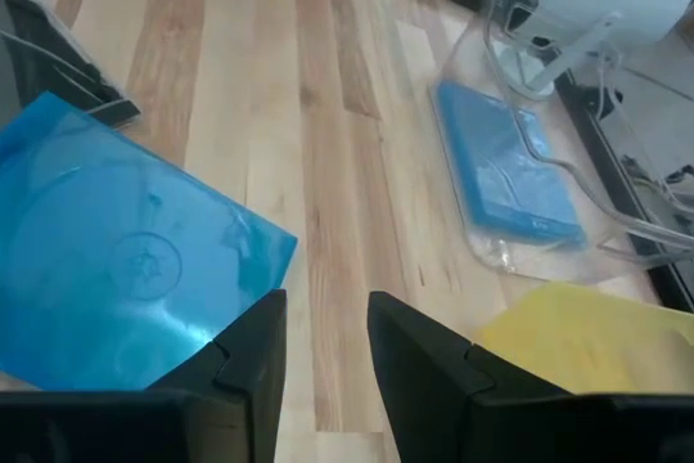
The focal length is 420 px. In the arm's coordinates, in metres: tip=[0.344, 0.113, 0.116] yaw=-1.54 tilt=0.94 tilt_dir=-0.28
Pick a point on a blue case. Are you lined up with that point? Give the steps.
Blue case: pixel (72, 264)
Where the gripper would land, going straight down: (210, 388)
Error right in the image ~ -0.076 m
Error up in the image ~ 0.051 m
Image right, in the arm's axes = (cos(yaw), sin(yaw)) = (cos(-1.54), sin(-1.54)) = (0.031, -1.000)
Image up, in the arm's axes = (-sin(yaw), cos(yaw)) = (1.000, 0.031)
Move = error right * image right + error up * image up = -0.076 * (0.031, -1.000) + 0.051 * (1.000, 0.031) = (0.049, 0.078) m
Goal = tip + move = (0.344, 0.113) + (0.049, 0.078) = (0.393, 0.191) m
Distance to move = sqrt(0.049**2 + 0.078**2) = 0.092 m
Lined up (within 0.02 m)? 0.092 >= 0.02, so no
